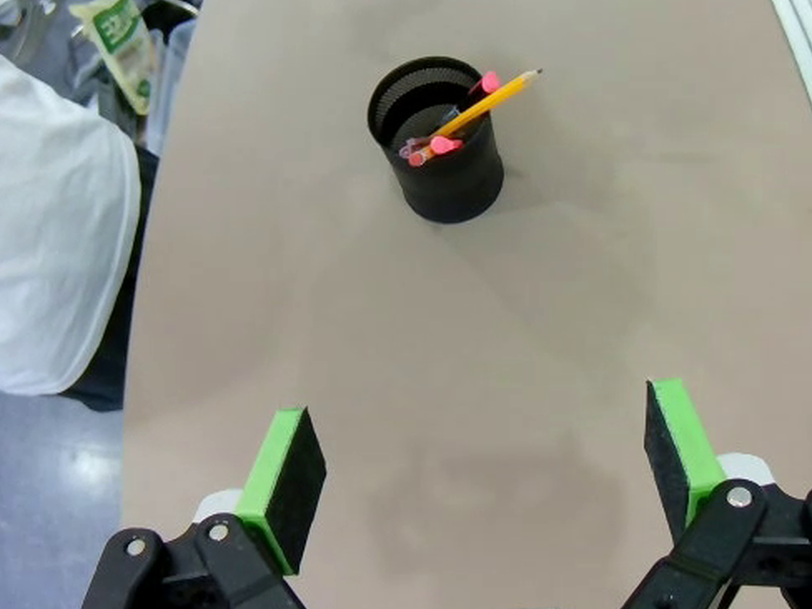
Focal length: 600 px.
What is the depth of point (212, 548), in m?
0.093
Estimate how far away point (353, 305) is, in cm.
45.0
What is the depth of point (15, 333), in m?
0.505
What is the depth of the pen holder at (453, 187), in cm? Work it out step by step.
Actual size ≈ 12.4 cm
Opposite edges: (414, 60), (454, 222)
Apparent size = sqrt((454 - 414)^2 + (222 - 60)^2) = 167 px
Depth = focal length * actual size / apparent size = 600 * 12.4 / 167 = 44.6 cm
